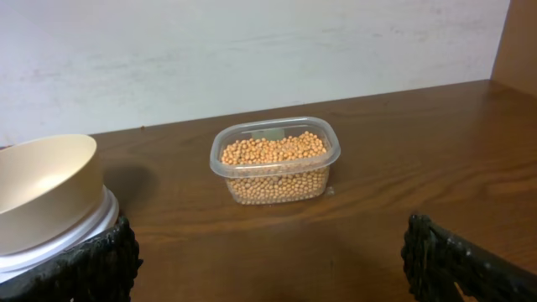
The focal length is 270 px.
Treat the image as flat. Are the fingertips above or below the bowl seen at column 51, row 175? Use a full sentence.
The fingertips appear below the bowl seen at column 51, row 175 in the image.
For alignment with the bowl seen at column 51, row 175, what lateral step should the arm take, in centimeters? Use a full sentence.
The lateral move that lines the hand up with the bowl seen at column 51, row 175 is 29.9 centimeters left.
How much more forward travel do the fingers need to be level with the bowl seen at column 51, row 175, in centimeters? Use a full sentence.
Ignoring sideways offset, the bowl seen at column 51, row 175 is ahead of the fingertips along the approach axis by 25.1 centimeters.
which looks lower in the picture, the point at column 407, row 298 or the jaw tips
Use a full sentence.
In the picture, the point at column 407, row 298 appears lower than the jaw tips.
